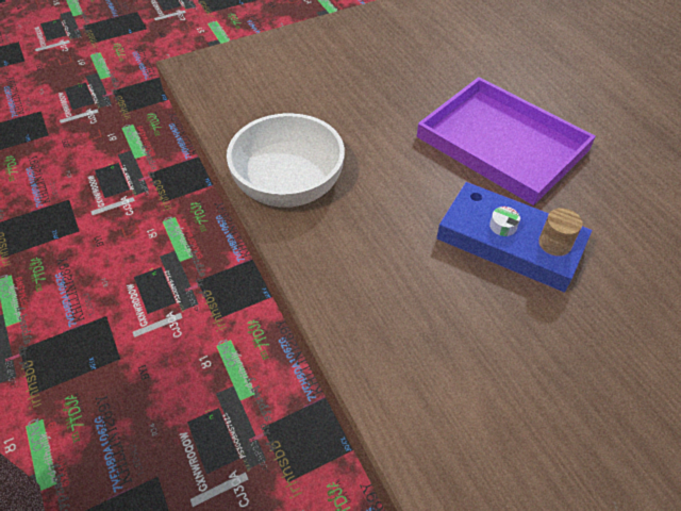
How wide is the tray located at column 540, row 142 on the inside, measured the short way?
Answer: 6.6 centimetres
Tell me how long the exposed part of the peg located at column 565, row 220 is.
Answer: 2.0 centimetres
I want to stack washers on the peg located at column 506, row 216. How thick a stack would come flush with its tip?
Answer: 0.8 centimetres
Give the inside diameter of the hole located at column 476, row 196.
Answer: 0.7 centimetres
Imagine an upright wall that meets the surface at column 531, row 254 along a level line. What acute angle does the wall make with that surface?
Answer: 89°
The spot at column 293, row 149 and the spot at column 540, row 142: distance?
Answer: 17.0 centimetres
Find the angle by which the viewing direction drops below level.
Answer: 52°
